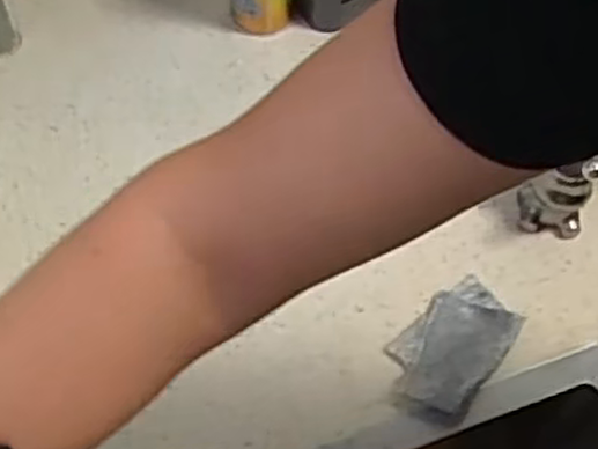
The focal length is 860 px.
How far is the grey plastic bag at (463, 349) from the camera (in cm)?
66.8
